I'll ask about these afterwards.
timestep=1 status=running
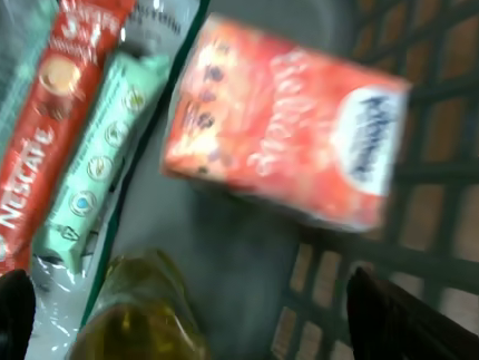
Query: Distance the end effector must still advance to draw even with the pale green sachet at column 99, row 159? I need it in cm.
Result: 8.8 cm.
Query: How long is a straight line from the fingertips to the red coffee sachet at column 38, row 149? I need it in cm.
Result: 10.4 cm.
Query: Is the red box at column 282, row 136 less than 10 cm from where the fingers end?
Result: Yes.
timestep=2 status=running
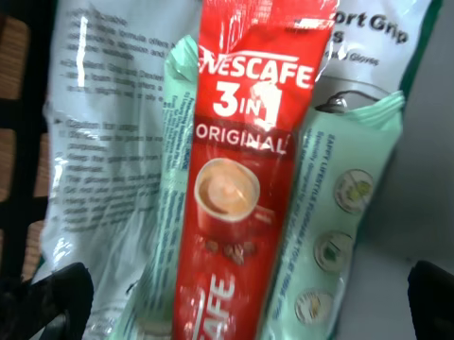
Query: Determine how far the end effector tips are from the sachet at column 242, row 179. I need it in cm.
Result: 3.5 cm.
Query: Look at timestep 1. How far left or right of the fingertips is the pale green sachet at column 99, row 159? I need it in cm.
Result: Left 4.5 cm.
